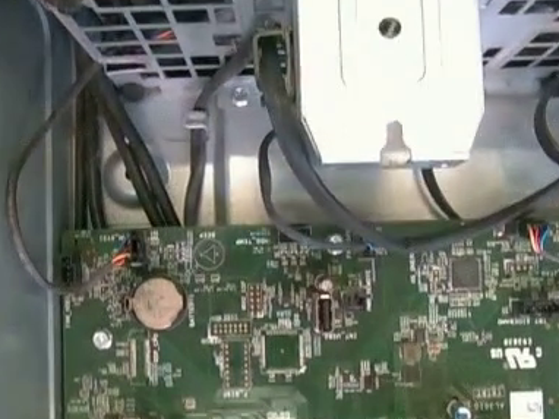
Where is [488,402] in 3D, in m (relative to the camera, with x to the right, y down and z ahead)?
(0.083, 0.076, 0.227)

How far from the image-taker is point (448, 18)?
0.158 m

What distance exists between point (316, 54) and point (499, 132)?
128 mm

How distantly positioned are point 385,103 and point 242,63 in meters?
0.080

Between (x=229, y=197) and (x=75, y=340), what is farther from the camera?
(x=229, y=197)

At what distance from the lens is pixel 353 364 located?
228mm

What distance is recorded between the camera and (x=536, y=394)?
0.228 meters

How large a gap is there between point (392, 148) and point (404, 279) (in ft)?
0.298

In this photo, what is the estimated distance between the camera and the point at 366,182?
0.249m

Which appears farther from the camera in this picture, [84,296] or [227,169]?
[227,169]

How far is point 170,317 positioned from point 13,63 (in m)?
0.107

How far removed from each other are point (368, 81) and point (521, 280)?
0.123m

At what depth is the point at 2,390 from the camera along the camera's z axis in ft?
0.586

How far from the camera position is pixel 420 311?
0.231 metres

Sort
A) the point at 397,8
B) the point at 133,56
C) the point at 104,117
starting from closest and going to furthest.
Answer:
the point at 397,8 < the point at 133,56 < the point at 104,117

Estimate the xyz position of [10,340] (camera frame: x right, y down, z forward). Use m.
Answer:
(-0.090, 0.044, 0.188)

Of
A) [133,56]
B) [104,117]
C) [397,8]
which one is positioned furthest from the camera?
[104,117]

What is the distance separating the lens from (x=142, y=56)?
8.66 inches

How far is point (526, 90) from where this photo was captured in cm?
25.6

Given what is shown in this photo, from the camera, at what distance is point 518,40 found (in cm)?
21.7

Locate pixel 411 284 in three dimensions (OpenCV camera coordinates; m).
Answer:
(0.053, 0.030, 0.232)

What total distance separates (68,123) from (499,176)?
0.604 feet

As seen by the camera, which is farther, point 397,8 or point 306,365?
point 306,365
